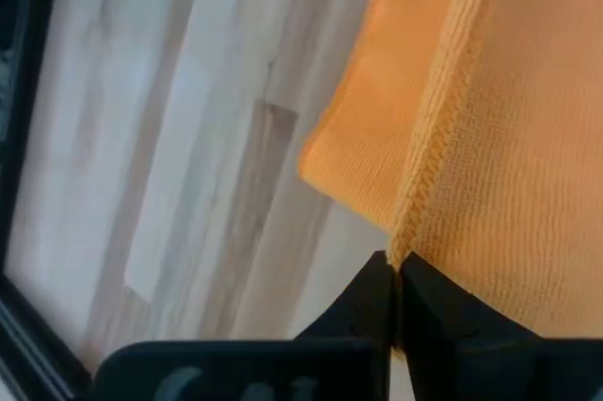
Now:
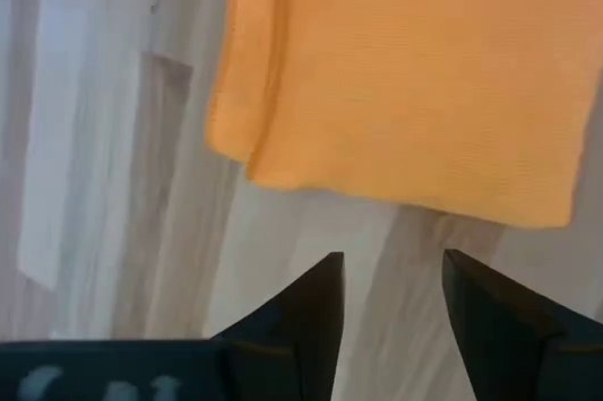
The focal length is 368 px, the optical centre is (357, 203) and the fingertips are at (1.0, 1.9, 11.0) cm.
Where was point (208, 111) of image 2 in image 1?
[304, 149]
